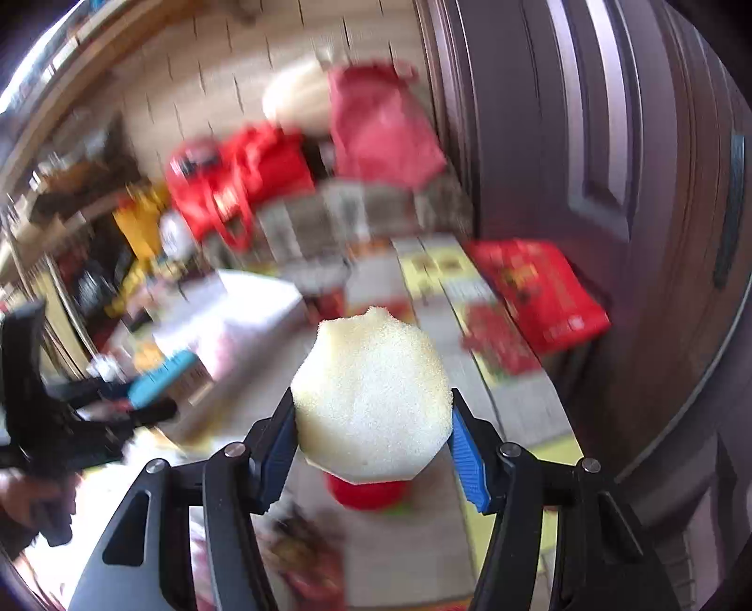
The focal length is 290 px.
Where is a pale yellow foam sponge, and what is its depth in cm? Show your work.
Pixel: (372, 395)
Edges: (295, 407), (448, 385)
Apparent span = √((448 − 295)² + (407 − 385)²) = 155 px
True span ≈ 6.0 cm
Distance from the camera = focal length × true span ÷ apparent span = 290 × 6.0 ÷ 155 = 11.2 cm
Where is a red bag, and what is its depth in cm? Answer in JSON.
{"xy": [382, 132], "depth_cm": 55.9}
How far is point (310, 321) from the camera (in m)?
0.460
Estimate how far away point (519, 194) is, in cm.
61.9
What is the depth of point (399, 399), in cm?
10.4
